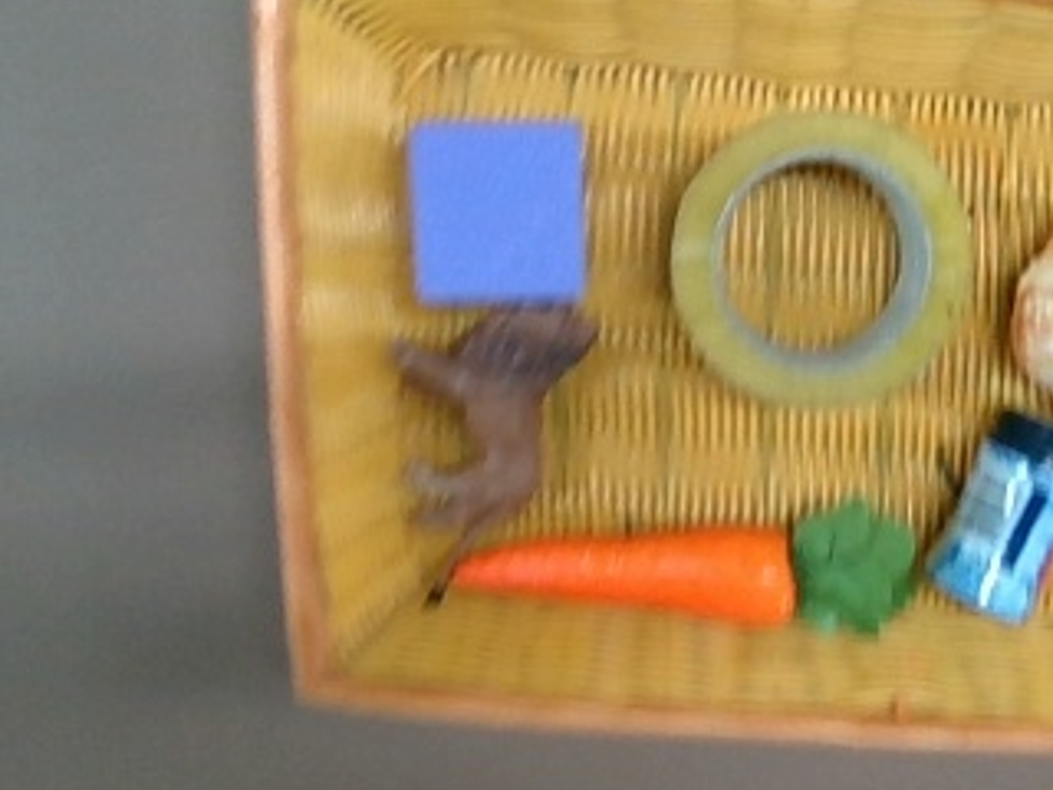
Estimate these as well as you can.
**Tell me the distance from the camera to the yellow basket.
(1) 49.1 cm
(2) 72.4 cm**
1

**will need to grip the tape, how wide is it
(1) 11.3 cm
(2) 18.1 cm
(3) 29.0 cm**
1

